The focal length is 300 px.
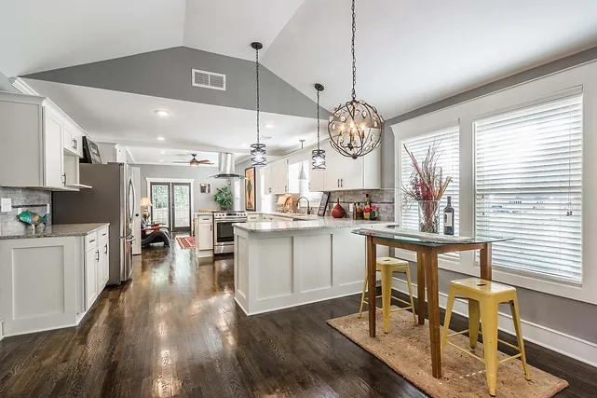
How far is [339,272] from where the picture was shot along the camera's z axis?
3766 mm

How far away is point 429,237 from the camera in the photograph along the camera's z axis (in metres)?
2.18

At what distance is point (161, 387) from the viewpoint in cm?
194

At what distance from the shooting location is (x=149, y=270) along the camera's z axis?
5148mm

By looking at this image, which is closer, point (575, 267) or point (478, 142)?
point (575, 267)

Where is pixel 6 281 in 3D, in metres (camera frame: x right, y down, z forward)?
(-2.63, 0.74, 2.67)

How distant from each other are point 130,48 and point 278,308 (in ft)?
10.8

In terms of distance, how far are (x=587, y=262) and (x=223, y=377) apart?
2812 mm

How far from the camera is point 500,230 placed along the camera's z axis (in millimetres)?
2867

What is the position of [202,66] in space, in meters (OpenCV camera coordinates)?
(-1.19, -1.64, 3.66)

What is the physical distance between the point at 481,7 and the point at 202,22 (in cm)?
260

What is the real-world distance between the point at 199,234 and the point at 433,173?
5.15 meters

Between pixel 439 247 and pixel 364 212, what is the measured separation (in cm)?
245

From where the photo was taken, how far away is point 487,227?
2.96 meters

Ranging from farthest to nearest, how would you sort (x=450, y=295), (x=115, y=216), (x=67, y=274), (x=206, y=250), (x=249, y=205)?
(x=249, y=205)
(x=206, y=250)
(x=115, y=216)
(x=67, y=274)
(x=450, y=295)

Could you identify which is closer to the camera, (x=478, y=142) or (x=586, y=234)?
(x=586, y=234)

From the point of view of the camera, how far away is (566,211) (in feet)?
7.77

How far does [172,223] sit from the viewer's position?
1104cm

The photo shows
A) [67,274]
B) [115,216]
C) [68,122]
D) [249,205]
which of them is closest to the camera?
[67,274]

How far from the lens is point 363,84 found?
3.66m

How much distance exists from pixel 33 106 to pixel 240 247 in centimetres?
239

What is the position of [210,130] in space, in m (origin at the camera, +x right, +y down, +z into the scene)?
(-1.53, -1.19, 5.17)

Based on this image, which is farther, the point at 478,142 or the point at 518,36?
the point at 478,142
